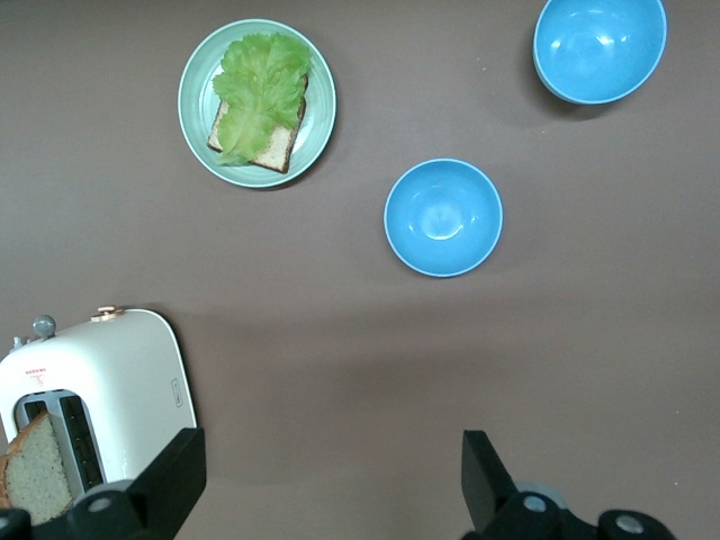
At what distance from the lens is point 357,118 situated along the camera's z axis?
54.3 cm

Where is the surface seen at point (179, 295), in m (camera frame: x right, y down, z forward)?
(-0.252, 0.028, 0.594)

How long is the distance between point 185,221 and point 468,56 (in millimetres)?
416

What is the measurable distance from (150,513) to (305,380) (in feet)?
1.59

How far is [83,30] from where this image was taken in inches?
22.06

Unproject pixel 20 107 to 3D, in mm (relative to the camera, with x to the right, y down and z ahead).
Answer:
(-461, -225, 582)

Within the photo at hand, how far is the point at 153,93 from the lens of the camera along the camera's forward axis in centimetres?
56.2

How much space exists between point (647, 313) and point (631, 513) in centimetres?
52.7

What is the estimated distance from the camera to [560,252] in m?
0.54

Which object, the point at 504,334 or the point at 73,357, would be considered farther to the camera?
the point at 504,334

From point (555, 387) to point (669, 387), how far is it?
14.1 cm

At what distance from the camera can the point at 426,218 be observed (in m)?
0.54

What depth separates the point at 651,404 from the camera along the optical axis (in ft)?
1.81

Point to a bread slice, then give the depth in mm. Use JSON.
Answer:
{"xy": [39, 466], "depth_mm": 445}

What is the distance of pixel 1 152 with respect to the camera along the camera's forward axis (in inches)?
23.32

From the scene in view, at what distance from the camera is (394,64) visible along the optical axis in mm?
531

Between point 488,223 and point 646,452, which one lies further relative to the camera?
point 646,452

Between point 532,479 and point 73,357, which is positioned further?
point 532,479
